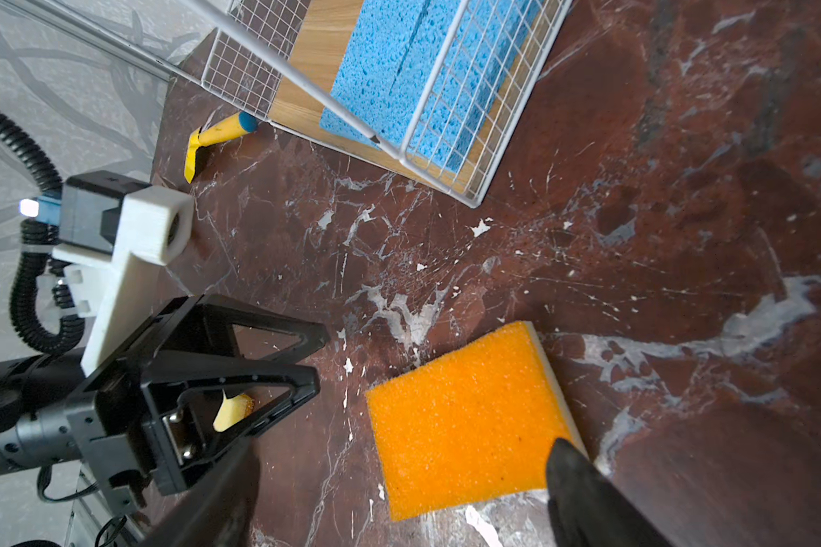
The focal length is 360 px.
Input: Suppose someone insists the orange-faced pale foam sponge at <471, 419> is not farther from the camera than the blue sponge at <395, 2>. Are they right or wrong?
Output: right
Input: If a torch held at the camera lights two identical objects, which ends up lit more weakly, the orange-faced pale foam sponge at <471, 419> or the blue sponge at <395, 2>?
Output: the blue sponge
